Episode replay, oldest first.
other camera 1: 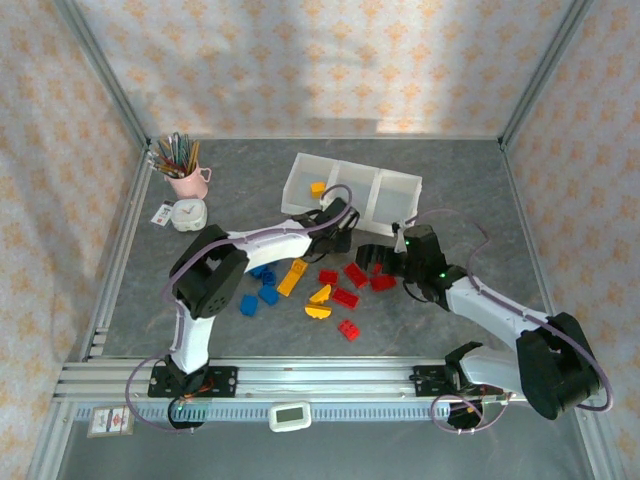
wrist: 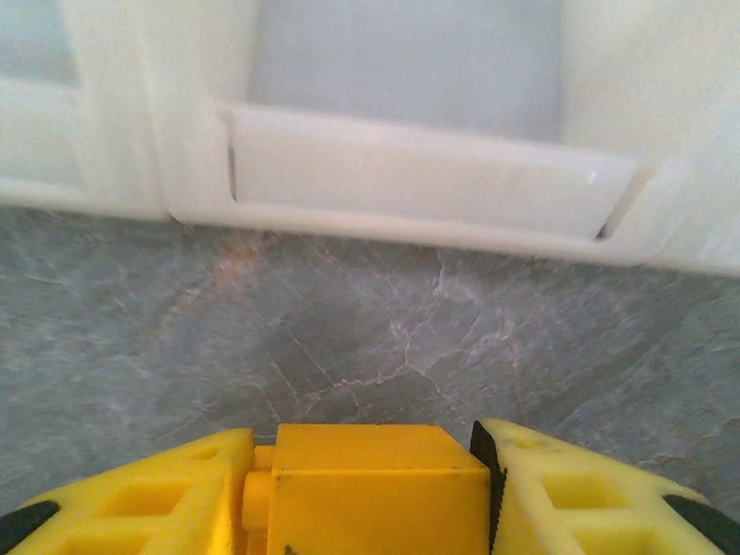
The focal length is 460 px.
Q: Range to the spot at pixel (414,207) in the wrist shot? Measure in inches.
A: Around 4.1 in
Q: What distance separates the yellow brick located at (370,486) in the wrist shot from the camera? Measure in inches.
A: Around 3.0 in
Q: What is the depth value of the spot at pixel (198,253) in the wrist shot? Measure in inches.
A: Around 5.2 in
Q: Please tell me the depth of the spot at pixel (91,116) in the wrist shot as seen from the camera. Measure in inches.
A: Around 3.4 in
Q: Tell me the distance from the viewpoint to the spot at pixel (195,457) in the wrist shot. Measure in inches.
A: Around 3.0 in
